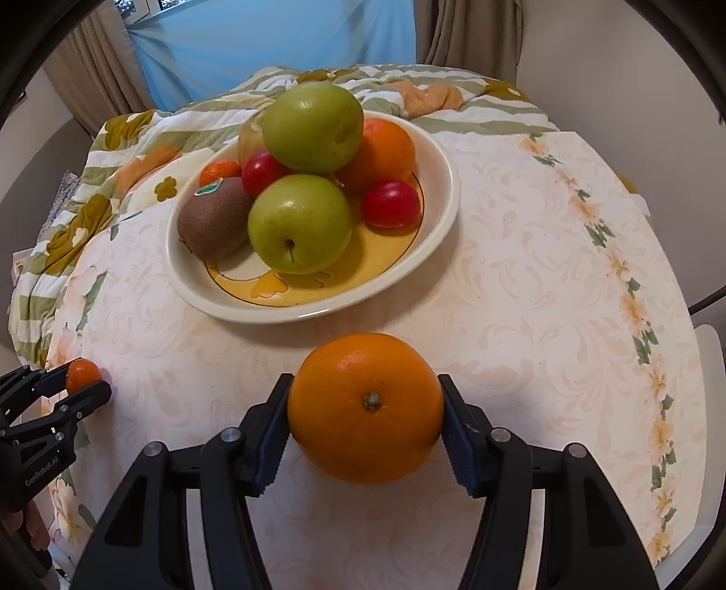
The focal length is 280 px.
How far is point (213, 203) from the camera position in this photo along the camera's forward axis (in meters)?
0.140

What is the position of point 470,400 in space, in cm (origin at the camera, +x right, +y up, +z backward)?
(5.3, -4.5, -12.7)

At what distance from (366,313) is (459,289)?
0.055 meters

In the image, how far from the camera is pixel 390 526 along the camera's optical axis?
103mm

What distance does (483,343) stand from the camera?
13.9 cm

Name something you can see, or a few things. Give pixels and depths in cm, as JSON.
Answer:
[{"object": "bowl", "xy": [446, 200], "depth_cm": 14.3}, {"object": "kiwi", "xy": [213, 218], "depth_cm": 14.1}, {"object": "tablecloth", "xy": [521, 271], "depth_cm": 15.5}, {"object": "large orange", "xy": [365, 405], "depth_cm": 8.1}, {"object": "apple", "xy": [299, 222], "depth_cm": 12.1}]

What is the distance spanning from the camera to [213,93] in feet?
2.959

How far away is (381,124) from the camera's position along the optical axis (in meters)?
0.153

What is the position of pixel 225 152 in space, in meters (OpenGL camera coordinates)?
(-0.118, 0.134, -0.188)

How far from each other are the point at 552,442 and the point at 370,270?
0.142 meters

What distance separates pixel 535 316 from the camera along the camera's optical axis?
0.142 m

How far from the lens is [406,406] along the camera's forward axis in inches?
3.28

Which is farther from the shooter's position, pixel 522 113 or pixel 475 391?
pixel 522 113

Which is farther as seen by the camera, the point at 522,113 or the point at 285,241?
the point at 522,113

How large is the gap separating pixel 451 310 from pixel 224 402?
5.37 inches

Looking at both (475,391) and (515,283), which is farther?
(515,283)

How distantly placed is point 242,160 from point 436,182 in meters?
0.133

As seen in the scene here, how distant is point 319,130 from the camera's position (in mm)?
111
